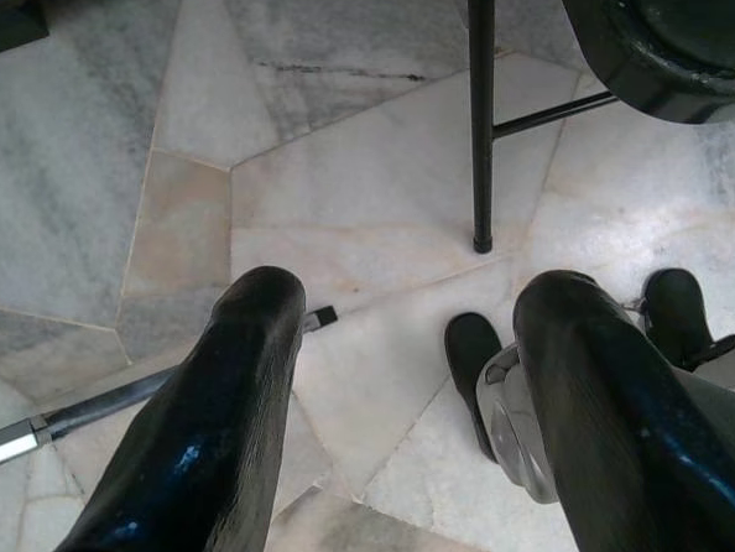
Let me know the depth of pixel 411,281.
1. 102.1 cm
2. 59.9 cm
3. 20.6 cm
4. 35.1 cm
2

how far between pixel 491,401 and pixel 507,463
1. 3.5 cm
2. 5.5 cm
2

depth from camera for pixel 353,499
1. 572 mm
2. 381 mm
1

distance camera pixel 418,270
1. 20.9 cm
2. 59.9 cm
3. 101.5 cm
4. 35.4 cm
2

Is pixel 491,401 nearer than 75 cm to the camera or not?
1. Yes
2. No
1

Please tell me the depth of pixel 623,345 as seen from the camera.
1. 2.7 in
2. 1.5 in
1

